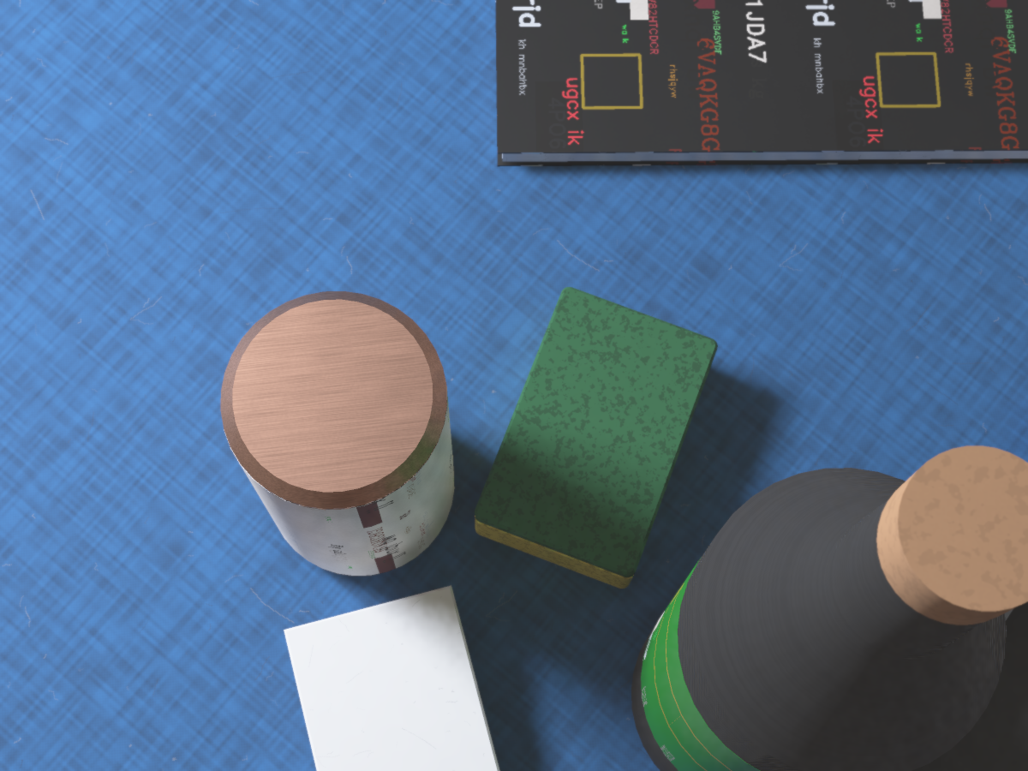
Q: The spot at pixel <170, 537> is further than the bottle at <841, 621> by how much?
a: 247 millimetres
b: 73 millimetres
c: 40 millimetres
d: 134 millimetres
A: a: 247 millimetres
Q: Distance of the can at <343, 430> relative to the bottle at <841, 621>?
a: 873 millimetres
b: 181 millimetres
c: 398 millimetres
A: b: 181 millimetres
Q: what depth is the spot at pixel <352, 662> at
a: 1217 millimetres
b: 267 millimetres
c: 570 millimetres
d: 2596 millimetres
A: c: 570 millimetres
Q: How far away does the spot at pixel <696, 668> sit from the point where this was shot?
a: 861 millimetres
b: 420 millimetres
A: b: 420 millimetres
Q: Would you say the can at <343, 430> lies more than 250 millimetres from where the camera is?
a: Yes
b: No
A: a: Yes
